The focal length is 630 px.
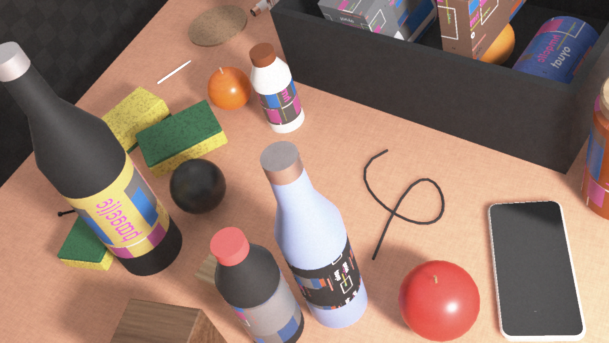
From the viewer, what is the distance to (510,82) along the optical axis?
625mm

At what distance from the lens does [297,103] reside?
31.33 inches

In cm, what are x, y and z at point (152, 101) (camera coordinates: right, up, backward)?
(-20.9, 9.7, -86.5)

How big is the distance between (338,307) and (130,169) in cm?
24.9

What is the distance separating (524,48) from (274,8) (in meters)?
0.322

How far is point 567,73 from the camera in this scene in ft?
2.219

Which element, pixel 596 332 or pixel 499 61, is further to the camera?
pixel 499 61

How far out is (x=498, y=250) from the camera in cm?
62.8

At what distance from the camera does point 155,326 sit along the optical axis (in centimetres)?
58.5

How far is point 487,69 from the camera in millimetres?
632

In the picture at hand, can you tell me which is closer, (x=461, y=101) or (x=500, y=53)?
(x=461, y=101)

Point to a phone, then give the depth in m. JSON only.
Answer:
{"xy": [534, 273], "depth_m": 0.604}

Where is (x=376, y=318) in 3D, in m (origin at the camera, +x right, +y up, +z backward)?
(0.072, -0.145, -0.622)

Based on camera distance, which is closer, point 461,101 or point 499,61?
point 461,101

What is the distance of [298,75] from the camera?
85.6 centimetres

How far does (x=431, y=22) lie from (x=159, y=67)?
1.360 feet

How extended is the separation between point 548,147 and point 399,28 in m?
0.230

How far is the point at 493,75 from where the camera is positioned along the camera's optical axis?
0.631m

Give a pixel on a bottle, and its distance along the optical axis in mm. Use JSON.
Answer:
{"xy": [255, 288], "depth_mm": 540}

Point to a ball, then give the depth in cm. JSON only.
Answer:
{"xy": [197, 186], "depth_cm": 71.2}
